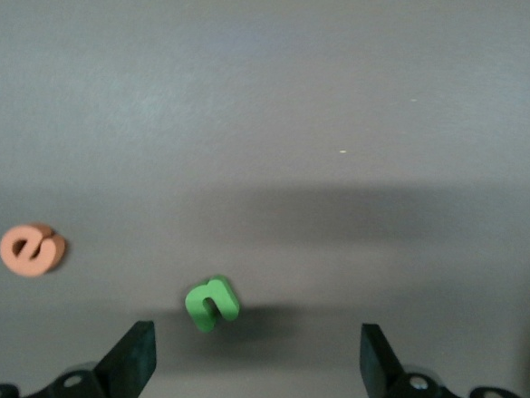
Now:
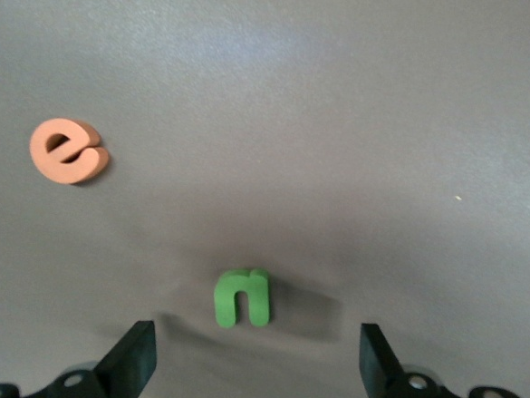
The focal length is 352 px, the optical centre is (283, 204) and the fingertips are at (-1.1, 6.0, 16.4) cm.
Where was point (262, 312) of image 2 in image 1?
[231, 309]
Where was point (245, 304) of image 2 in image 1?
[214, 307]
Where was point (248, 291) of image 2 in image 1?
[212, 296]
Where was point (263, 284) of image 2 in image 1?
[220, 285]
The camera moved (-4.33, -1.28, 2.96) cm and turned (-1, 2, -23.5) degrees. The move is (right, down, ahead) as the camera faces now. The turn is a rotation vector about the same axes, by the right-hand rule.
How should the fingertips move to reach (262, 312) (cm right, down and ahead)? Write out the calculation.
Same point in image 1: (231, 309)
Lens distortion: small
Without the rotation = (231, 309) rotated by (1, -2, 23.5) degrees = (182, 271)
Parallax in x = 182 - 262 = -80 px
Pixels from centre = 182 - 283 = -101 px
Depth = (focal length * move right - pixels from centre * move ahead) / parallax = (352 * (-4.33) - (-101) * 2.96) / (-80) = (-1524.16 - (-298.96)) / (-80) = -1225.2 / (-80) = 15.3 cm
Right of the camera = (x - centre x) * depth / focal length = (262 - 283) * 15.3 / 352 = -0.9 cm
Down from the camera = (y - centre y) * depth / focal length = (312 - 204) * 15.3 / 352 = 4.7 cm
From the fingertips = (right, down, depth) - fingertips = (-0.9, 4.7, 15.3) - (-1.1, 6.0, 16.4) = (0.2, -1.3, -1.1) cm
Between the fingers? maybe
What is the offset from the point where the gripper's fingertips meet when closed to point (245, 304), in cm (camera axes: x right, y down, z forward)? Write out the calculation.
Same point in image 1: (214, 307)
Lens distortion: small
Without the rotation = (214, 307) rotated by (1, -2, 23.5) degrees = (167, 263)
Parallax in x = 167 - 245 = -78 px
Pixels from centre = 167 - 283 = -116 px
Depth = (focal length * move right - pixels from centre * move ahead) / parallax = (352 * (-4.33) - (-116) * 2.96) / (-78) = (-1524.16 - (-343.36)) / (-78) = -1180.8 / (-78) = 15.1 cm
Right of the camera = (x - centre x) * depth / focal length = (245 - 283) * 15.1 / 352 = -1.6 cm
Down from the camera = (y - centre y) * depth / focal length = (304 - 204) * 15.1 / 352 = 4.3 cm
From the fingertips = (right, down, depth) - fingertips = (-1.6, 4.3, 15.1) - (-1.1, 6.0, 16.4) = (-0.5, -1.7, -1.3) cm
Between the fingers? no
